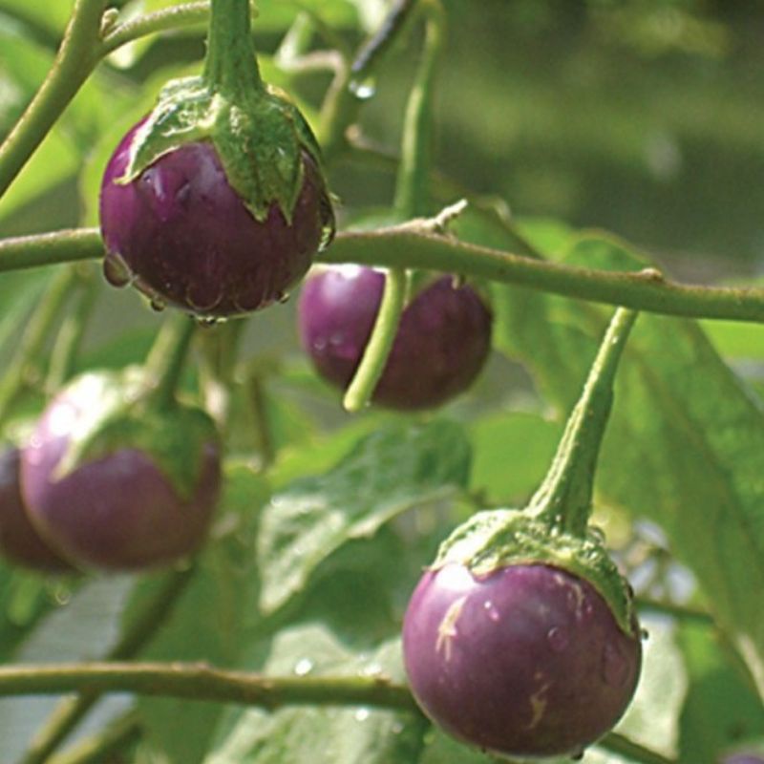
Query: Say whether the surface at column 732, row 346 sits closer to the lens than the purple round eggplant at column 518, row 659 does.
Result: No
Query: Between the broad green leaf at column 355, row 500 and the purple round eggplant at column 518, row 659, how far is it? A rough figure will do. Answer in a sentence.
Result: As the crow flies, the purple round eggplant at column 518, row 659 to the broad green leaf at column 355, row 500 is 169 mm.
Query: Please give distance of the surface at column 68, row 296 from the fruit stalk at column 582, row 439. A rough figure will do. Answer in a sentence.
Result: As the crow flies, the surface at column 68, row 296 to the fruit stalk at column 582, row 439 is 292 mm.
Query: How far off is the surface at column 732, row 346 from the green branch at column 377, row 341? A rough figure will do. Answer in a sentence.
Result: A string stretched from the green branch at column 377, row 341 to the surface at column 732, row 346 would measure 300 mm.
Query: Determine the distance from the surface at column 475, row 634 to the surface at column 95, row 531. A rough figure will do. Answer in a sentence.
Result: Measured point to point, the surface at column 475, row 634 and the surface at column 95, row 531 are 212 mm apart.
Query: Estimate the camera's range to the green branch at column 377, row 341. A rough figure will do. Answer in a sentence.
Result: The estimated depth of the green branch at column 377, row 341 from the camera is 494 mm.
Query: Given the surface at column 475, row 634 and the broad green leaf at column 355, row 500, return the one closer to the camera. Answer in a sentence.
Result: Of the surface at column 475, row 634 and the broad green leaf at column 355, row 500, the lower depth value goes to the surface at column 475, row 634.
